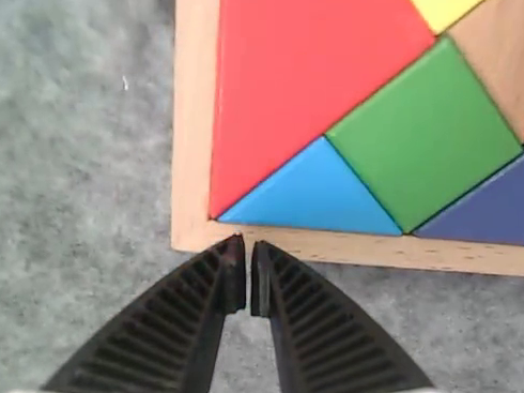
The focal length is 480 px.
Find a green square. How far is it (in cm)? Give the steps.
Location: (430, 136)
Edges: (364, 183), (485, 92)
Span in pixels = sqrt((485 - 364)^2 + (183 - 92)^2) = 151 px
Real span ≈ 4.0 cm
Distance from the camera = focal length * real span / span in pixels = 480 * 4.0 / 151 = 12.7 cm
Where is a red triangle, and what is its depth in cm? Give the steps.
Location: (321, 25)
Edges: (218, 64), (396, 73)
Span in pixels = sqrt((396 - 218)^2 + (73 - 64)^2) = 178 px
Real span ≈ 4.7 cm
Distance from the camera = focal length * real span / span in pixels = 480 * 4.7 / 178 = 12.7 cm
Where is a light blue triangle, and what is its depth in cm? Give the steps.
Location: (316, 193)
Edges: (309, 229), (316, 140)
Span in pixels = sqrt((316 - 309)^2 + (229 - 140)^2) = 89 px
Real span ≈ 2.6 cm
Distance from the camera = focal length * real span / span in pixels = 480 * 2.6 / 89 = 14.0 cm
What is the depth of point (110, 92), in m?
0.13
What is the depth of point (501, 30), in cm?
12.6
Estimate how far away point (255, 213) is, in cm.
14.0
